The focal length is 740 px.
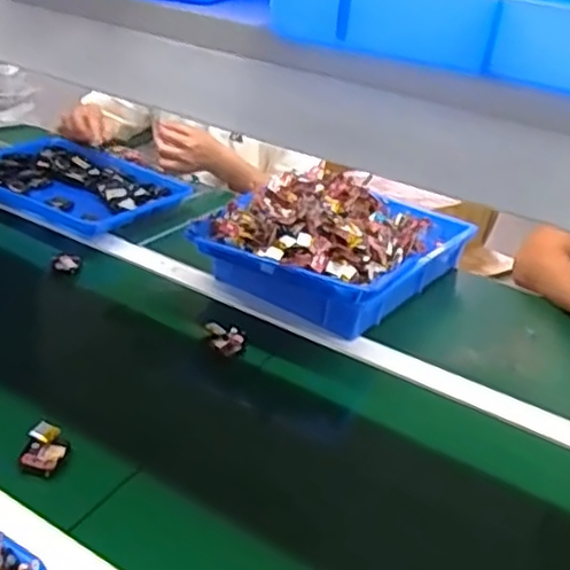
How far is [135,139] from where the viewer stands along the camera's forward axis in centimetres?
145.5

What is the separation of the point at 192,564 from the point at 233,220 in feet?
1.340

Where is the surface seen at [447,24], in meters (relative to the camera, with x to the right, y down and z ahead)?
(0.063, -0.102, 0.288)

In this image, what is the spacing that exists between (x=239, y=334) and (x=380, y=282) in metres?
0.169

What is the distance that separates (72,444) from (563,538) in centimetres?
84.8

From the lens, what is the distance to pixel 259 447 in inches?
37.47

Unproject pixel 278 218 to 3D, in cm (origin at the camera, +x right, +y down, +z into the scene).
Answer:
(-1.0, -8.0, 86.8)

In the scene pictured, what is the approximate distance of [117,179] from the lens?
1115mm

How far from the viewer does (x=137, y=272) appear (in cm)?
98.9

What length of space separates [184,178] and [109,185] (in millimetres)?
171

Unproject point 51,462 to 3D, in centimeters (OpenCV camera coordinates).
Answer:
(-20.3, 15.2, 63.7)

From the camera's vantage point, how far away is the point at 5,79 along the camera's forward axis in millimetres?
1320

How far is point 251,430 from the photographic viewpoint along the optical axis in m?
0.947

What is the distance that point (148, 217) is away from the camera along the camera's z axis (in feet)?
3.545

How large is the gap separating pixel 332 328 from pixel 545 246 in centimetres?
38.9

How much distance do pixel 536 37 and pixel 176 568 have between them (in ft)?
1.555

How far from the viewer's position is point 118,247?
99.3 centimetres

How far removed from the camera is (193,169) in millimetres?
1187
